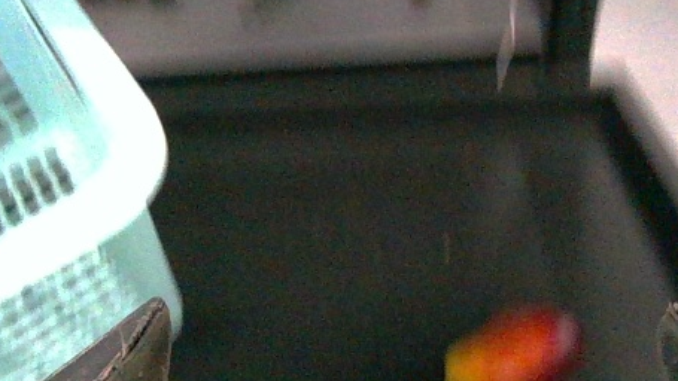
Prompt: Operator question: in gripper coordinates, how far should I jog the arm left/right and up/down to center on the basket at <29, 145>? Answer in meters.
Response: Shift 0.258 m to the left and 0.119 m down.

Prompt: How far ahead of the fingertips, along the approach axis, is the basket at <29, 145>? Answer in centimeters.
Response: About 31.7 cm along the axis.

